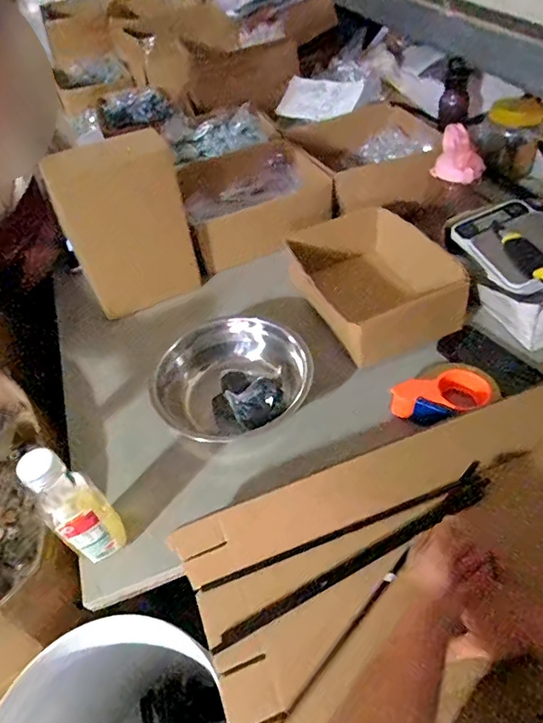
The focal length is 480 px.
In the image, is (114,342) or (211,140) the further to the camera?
(211,140)

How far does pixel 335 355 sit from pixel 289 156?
0.52 m

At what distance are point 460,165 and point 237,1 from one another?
1.89 meters

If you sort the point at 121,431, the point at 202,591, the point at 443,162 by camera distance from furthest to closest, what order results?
the point at 443,162 → the point at 121,431 → the point at 202,591

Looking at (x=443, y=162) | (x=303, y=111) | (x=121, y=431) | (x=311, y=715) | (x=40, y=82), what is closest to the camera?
(x=311, y=715)

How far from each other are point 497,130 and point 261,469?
1.04 metres

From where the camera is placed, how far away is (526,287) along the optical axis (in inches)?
31.30

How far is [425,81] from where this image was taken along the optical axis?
4.524 ft

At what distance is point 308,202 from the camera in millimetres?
1101

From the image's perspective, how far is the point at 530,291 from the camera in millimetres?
798

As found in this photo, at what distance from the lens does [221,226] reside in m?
1.22

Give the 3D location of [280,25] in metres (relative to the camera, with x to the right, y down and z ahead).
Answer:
(0.028, -1.071, 1.522)

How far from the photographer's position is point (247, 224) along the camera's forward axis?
3.896 feet

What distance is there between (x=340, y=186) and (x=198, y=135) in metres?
0.53

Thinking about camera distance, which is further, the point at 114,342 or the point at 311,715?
the point at 114,342

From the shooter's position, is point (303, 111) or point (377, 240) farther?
point (303, 111)

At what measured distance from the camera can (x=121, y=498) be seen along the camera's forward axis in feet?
2.21

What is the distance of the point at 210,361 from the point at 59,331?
348 mm

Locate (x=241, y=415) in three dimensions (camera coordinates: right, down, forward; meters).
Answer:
(-0.046, 0.082, 0.726)

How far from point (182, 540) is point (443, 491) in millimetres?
365

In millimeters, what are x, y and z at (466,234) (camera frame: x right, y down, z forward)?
(362, -236, 887)

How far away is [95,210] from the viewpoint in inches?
35.08

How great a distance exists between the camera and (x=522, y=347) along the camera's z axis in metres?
0.82
